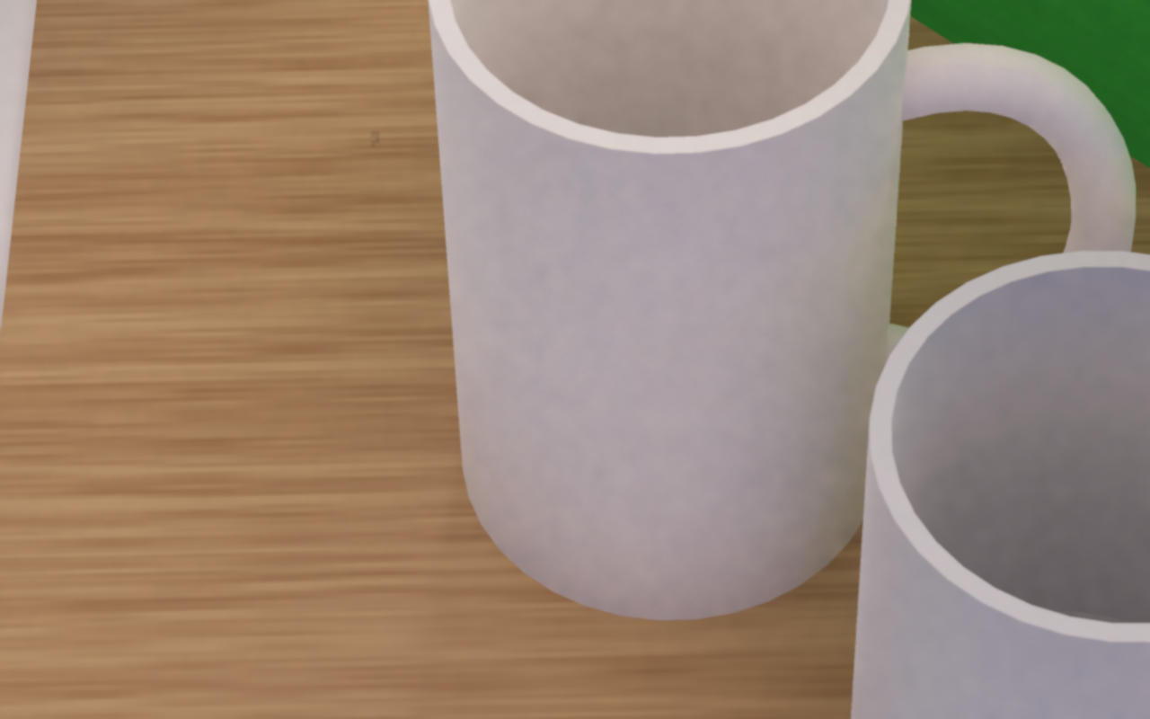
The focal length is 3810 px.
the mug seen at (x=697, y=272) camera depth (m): 0.550
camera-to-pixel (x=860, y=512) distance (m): 0.625
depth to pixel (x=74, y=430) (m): 0.644
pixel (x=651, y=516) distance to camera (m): 0.596
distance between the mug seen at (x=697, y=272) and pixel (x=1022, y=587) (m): 0.092
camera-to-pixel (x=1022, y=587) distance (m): 0.606
